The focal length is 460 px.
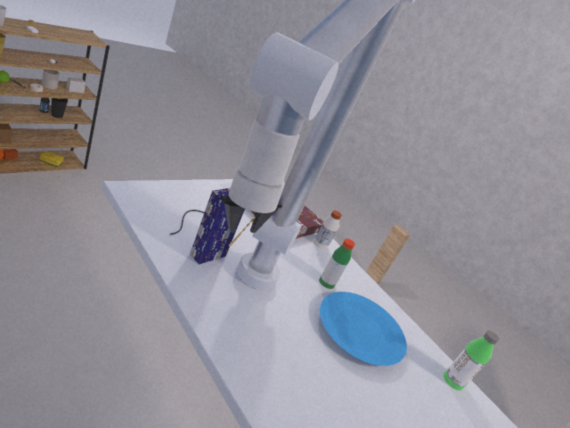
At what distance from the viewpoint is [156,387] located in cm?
185.1

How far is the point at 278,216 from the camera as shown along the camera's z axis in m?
1.061

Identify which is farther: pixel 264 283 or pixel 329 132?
pixel 264 283

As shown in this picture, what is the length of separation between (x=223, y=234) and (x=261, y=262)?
11.4cm

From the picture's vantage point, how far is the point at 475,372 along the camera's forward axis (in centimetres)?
107.4

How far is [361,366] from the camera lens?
3.439 ft

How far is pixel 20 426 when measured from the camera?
1544mm

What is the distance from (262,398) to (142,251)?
18.08 inches

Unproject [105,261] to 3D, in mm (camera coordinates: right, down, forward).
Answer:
(-900, 239, 2313)

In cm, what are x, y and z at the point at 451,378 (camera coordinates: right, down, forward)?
(39.8, 39.4, 110.5)

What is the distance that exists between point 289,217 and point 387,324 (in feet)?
1.327

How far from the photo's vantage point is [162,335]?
6.796ft

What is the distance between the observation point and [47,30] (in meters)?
2.364

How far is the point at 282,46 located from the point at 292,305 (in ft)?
2.315

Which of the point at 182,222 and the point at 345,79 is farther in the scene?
the point at 182,222

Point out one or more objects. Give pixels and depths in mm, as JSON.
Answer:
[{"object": "bottle", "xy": [328, 230], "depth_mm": 1366}, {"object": "box", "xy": [213, 231], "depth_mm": 1080}, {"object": "plate", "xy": [362, 328], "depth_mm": 1156}]

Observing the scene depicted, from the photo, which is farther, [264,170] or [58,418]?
[58,418]

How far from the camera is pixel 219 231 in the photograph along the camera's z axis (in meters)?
1.098
